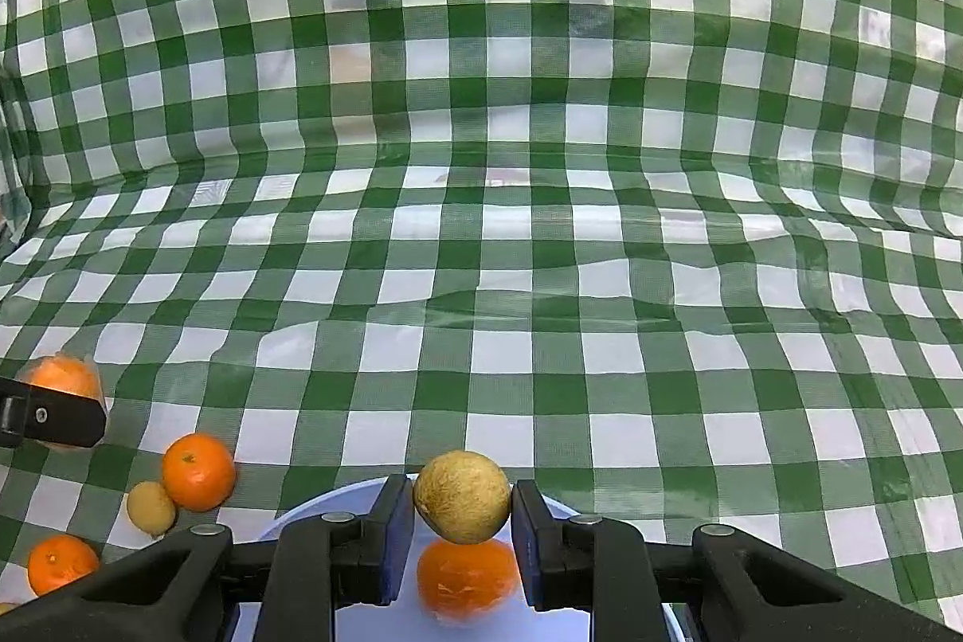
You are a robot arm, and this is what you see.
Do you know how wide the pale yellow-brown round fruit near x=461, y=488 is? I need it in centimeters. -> approx. 2.3 cm
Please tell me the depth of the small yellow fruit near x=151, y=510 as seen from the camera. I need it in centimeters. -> approx. 25.5 cm
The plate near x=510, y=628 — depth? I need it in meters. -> approx. 0.221 m
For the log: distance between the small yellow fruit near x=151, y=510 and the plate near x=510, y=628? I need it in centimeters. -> approx. 17.7 cm
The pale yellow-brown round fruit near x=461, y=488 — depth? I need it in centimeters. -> approx. 13.4 cm
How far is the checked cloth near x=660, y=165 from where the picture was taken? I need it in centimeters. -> approx. 44.0 cm
